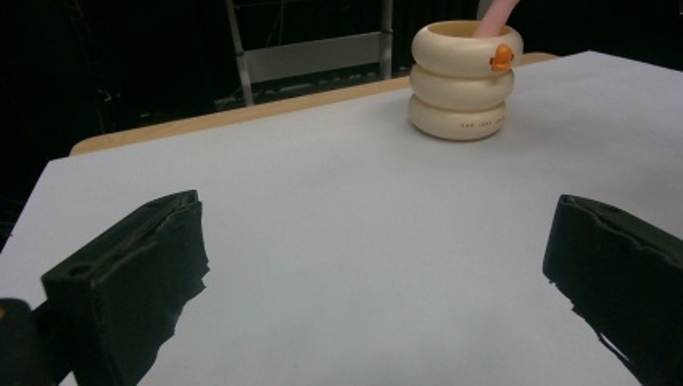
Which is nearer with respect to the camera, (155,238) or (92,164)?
(155,238)

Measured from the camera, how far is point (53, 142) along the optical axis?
3.486 feet

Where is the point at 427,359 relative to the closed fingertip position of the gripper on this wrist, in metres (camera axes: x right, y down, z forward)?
(0.033, 0.077, 0.061)

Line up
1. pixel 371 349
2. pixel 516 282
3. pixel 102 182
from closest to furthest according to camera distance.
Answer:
pixel 371 349 → pixel 516 282 → pixel 102 182

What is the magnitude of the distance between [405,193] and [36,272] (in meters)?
0.267

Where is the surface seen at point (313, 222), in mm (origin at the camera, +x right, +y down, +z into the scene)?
(-20, 22, 260)

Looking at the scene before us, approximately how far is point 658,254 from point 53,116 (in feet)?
4.414

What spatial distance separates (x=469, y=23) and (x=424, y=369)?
1.096 feet

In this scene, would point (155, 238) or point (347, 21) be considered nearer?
point (155, 238)

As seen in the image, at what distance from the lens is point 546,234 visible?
0.241 metres

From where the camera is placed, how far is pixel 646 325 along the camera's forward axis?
6.7cm

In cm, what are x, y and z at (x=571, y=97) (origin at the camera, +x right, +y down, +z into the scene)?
(29.1, -12.1, 43.5)

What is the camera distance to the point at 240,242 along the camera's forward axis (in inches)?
9.69

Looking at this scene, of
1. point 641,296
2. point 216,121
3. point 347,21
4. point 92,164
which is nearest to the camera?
point 641,296

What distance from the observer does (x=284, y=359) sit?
176 mm

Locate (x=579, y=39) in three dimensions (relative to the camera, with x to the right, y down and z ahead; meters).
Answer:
(0.677, -0.436, 0.979)

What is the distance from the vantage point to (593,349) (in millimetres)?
174

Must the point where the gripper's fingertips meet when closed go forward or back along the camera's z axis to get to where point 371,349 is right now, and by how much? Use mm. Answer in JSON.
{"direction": "forward", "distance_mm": 66}

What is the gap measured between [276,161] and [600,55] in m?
0.581

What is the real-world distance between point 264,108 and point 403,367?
409mm

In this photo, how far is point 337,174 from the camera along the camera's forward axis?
312 millimetres

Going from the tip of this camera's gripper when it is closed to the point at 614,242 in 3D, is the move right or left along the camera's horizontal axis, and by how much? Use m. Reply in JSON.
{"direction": "right", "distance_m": 0.047}

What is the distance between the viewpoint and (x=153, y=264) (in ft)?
0.224

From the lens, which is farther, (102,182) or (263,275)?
(102,182)

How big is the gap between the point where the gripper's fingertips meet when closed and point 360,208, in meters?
0.160

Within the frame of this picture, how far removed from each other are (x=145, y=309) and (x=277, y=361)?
126 mm

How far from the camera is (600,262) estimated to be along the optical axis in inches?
3.00
